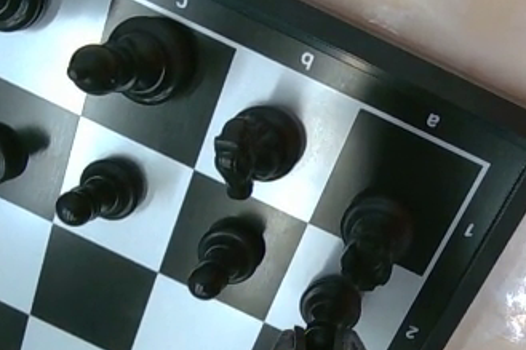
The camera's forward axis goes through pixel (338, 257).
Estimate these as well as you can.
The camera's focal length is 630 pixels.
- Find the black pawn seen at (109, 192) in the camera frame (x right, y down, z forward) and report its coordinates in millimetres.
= -56, -16, 153
